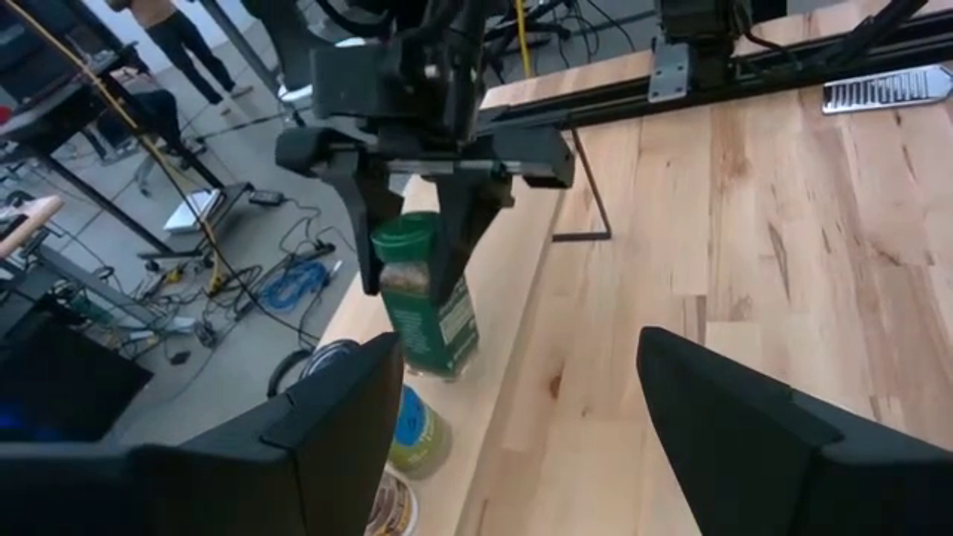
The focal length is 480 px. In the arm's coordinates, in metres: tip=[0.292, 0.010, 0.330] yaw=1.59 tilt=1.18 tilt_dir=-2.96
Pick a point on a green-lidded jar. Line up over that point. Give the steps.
Green-lidded jar: at (422, 295)
Where the gripper would land: below the image
Gap right in the image ≈ -0.085 m
Gap up in the image ≈ 0.130 m
Image right, in the arm's axes = (cos(yaw), sin(yaw)) = (cos(1.59), sin(1.59)) = (-0.019, 1.000)
Image up, in the arm's axes = (-sin(yaw), cos(yaw)) = (-1.000, -0.019)
Move = gap right · image right + gap up · image up = -0.085 · (-0.019, 1.000) + 0.130 · (-1.000, -0.019) = (-0.128, -0.087) m
Target = tip + move = (0.292, 0.010) + (-0.128, -0.087) = (0.164, -0.077) m
Distance to move = √((-0.128)² + (-0.087)²) = 0.155 m
Lined up before moving (within 0.02 m)? 0.155 ≥ 0.02, so no
